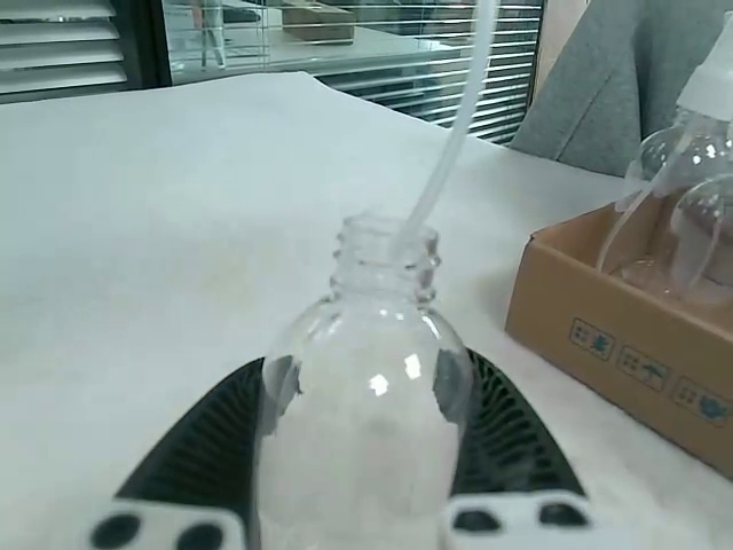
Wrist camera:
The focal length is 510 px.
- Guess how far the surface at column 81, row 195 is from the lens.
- The depth is 36 centimetres.
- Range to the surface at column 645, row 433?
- It's 21 centimetres away.
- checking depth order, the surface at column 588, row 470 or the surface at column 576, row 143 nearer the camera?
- That's the surface at column 588, row 470.
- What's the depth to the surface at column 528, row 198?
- Roughly 40 centimetres.
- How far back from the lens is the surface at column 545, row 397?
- It's 22 centimetres away.
